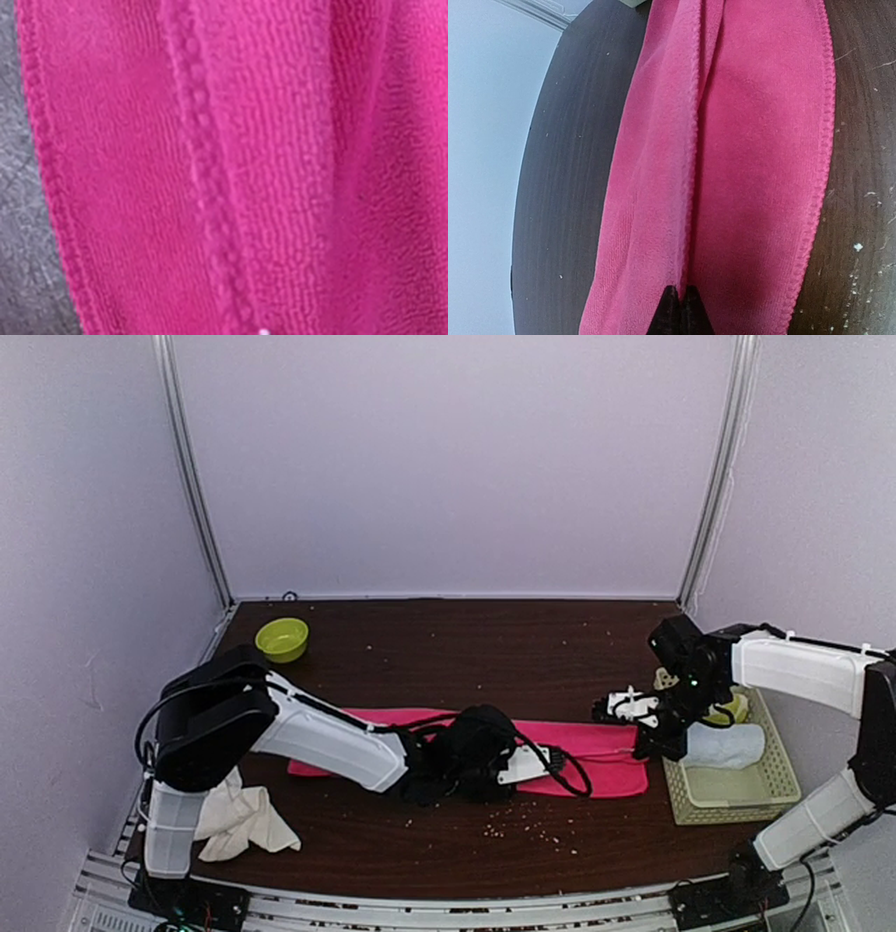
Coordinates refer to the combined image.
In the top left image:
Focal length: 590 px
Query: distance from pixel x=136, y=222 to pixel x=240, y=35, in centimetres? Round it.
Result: approx. 6 centimetres
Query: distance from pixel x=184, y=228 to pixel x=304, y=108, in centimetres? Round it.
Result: approx. 5 centimetres
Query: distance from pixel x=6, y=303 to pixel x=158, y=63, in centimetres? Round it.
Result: approx. 8 centimetres
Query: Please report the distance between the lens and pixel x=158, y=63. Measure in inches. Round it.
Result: approx. 5 inches
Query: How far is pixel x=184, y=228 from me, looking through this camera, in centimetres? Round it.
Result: approx. 13 centimetres
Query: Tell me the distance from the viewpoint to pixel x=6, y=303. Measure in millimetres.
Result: approx. 148 millimetres
